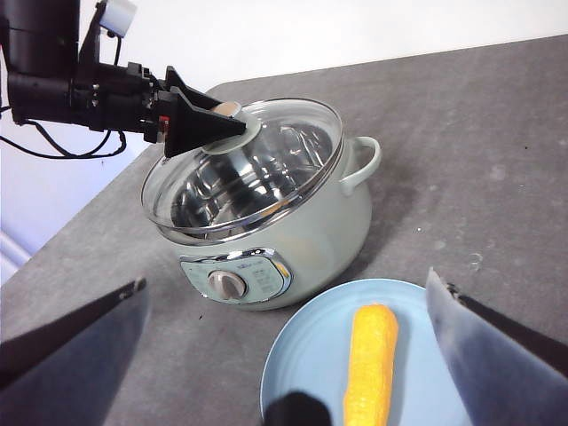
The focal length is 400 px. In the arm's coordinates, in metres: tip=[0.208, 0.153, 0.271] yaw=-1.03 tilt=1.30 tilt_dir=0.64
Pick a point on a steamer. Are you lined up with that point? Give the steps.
Steamer: at (285, 232)
Where the gripper would land if lowered vertically: below the image
Error right in the image: about -0.053 m
Error up in the image: about 0.196 m
Image right, in the arm's axes = (cos(yaw), sin(yaw)) = (cos(-1.03), sin(-1.03)) = (0.515, -0.857)
Image up, in the arm's axes = (-sin(yaw), cos(yaw)) = (0.857, 0.515)
Move = error right * image right + error up * image up = -0.053 * (0.515, -0.857) + 0.196 * (0.857, 0.515) = (0.141, 0.146) m
Target = tip + move = (0.208, 0.153) + (0.141, 0.146) = (0.349, 0.299) m
Distance to move = sqrt(0.141^2 + 0.146^2) = 0.203 m
Lined up (within 0.02 m)? 0.203 >= 0.02, so no
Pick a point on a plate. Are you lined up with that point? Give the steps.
Plate: at (303, 354)
Where the gripper would land if lowered vertically: below the image
Error right in the image: about -0.071 m
Error up in the image: about 0.140 m
Image right, in the arm's axes = (cos(yaw), sin(yaw)) = (cos(-1.03), sin(-1.03)) = (0.515, -0.857)
Image up, in the arm's axes = (-sin(yaw), cos(yaw)) = (0.857, 0.515)
Move = error right * image right + error up * image up = -0.071 * (0.515, -0.857) + 0.140 * (0.857, 0.515) = (0.083, 0.133) m
Target = tip + move = (0.208, 0.153) + (0.083, 0.133) = (0.291, 0.286) m
Distance to move = sqrt(0.083^2 + 0.133^2) = 0.157 m
Lined up (within 0.02 m)? 0.157 >= 0.02, so no
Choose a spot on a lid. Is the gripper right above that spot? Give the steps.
Lid: at (245, 169)
Where the gripper would land if lowered vertically: below the image
Error right in the image: about -0.121 m
Error up in the image: about 0.377 m
Image right, in the arm's axes = (cos(yaw), sin(yaw)) = (cos(-1.03), sin(-1.03)) = (0.515, -0.857)
Image up, in the arm's axes = (-sin(yaw), cos(yaw)) = (0.857, 0.515)
Move = error right * image right + error up * image up = -0.121 * (0.515, -0.857) + 0.377 * (0.857, 0.515) = (0.261, 0.298) m
Target = tip + move = (0.208, 0.153) + (0.261, 0.298) = (0.469, 0.451) m
Distance to move = sqrt(0.261^2 + 0.298^2) = 0.396 m
Lined up (within 0.02 m)? 0.396 >= 0.02, so no
